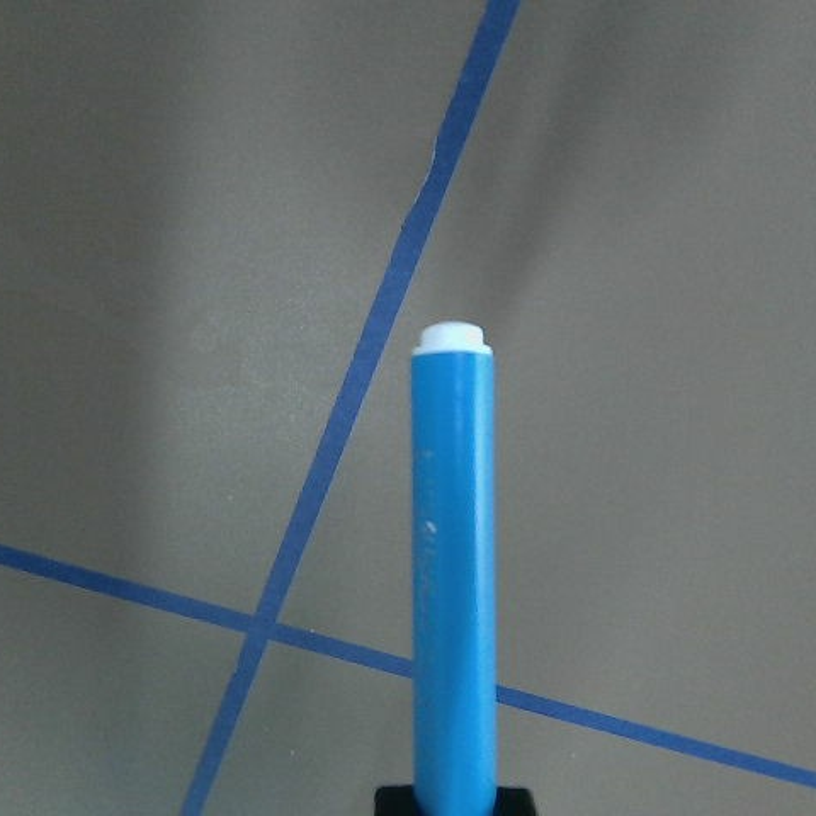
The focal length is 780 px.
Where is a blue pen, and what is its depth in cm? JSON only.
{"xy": [454, 361], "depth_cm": 12.3}
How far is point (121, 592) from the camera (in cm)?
34.2
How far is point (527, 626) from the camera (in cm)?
35.5
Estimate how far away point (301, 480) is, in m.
0.32
